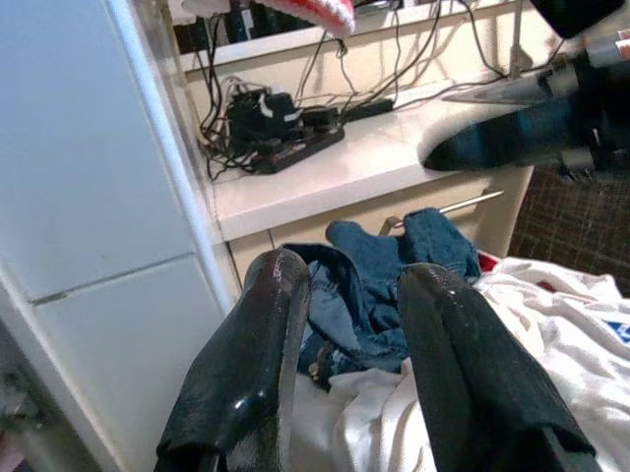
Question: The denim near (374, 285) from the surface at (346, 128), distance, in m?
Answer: 0.529 meters

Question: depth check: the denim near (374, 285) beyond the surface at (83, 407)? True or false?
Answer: True

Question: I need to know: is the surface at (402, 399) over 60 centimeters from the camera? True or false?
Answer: False

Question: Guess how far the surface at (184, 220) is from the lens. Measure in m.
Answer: 0.283 meters

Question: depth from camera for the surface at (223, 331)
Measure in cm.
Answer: 6.8 centimeters

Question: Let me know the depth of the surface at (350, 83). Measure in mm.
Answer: 1009 millimeters

